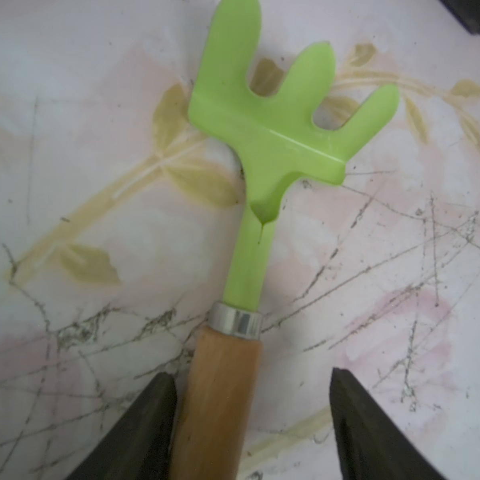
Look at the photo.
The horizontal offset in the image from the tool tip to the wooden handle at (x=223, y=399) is 1 centimetre left.
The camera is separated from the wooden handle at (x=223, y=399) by 8 centimetres.
